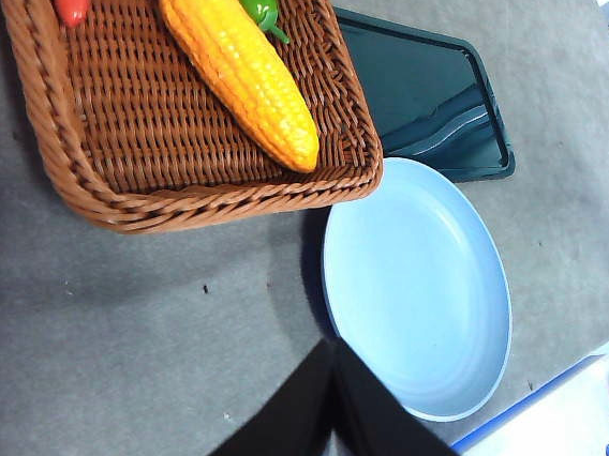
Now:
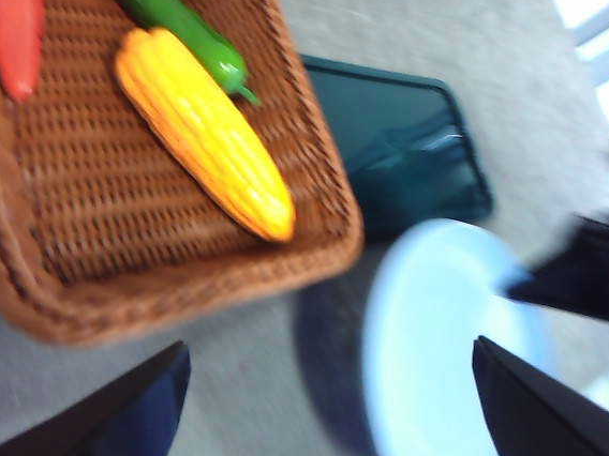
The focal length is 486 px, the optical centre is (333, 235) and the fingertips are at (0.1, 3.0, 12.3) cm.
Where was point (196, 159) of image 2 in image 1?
[232, 90]
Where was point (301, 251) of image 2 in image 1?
[327, 179]
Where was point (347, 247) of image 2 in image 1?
[368, 176]
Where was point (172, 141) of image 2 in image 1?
[210, 74]
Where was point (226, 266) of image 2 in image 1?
[257, 186]
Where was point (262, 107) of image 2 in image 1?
[293, 46]
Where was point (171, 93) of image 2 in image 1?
[211, 25]
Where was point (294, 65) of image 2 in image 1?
[324, 6]
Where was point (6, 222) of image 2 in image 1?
[68, 120]
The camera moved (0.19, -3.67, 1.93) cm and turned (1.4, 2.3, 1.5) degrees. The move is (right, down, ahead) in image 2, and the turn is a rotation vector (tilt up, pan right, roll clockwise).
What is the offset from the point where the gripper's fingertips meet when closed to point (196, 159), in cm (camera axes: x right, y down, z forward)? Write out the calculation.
Same point in image 1: (232, 90)
Lens distortion: small
Without the rotation = (232, 90) rotated by (-1.4, -2.3, -1.5) degrees = (209, 105)
Disparity in y = 105 - 159 = -54 px
Pixels from centre = 105 - 235 = -130 px
Depth = (focal length × move down - pixels from centre × move ahead) / disparity = (486 × (-3.67) - (-130) × 1.93) / (-54) = (-1783.62 - (-250.9)) / (-54) = -1532.72 / (-54) = 28.4 cm
Right of the camera = (x - centre x) × depth / focal length = (196 - 333) × 28.4 / 486 = -8.0 cm
Down from the camera = (y - centre y) × depth / focal length = (159 - 235) × 28.4 / 486 = -4.4 cm
Offset = (right, down, depth) - fingertips = (-8.0, -4.4, 28.4) - (0.1, 3.0, 12.3) = (-8.1, -7.4, 16.1) cm
If I closed now, would that point be between the fingertips? no
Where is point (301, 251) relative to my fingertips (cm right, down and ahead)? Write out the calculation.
Same point in image 1: (327, 179)
Lens distortion: small
Without the rotation = (327, 179) rotated by (-1.4, -2.3, -1.5) degrees = (306, 191)
Disparity in y = 191 - 251 = -60 px
Pixels from centre = 191 - 235 = -44 px
Depth = (focal length × move down - pixels from centre × move ahead) / disparity = (486 × (-3.67) - (-44) × 1.93) / (-60) = (-1783.62 - (-84.92)) / (-60) = -1698.7 / (-60) = 28.3 cm
Right of the camera = (x - centre x) × depth / focal length = (301 - 333) × 28.3 / 486 = -1.9 cm
Down from the camera = (y - centre y) × depth / focal length = (251 - 235) × 28.3 / 486 = 0.9 cm
Offset = (right, down, depth) - fingertips = (-1.9, 0.9, 28.3) - (0.1, 3.0, 12.3) = (-2.0, -2.1, 16.0) cm
If I closed now, would that point be between the fingertips? no
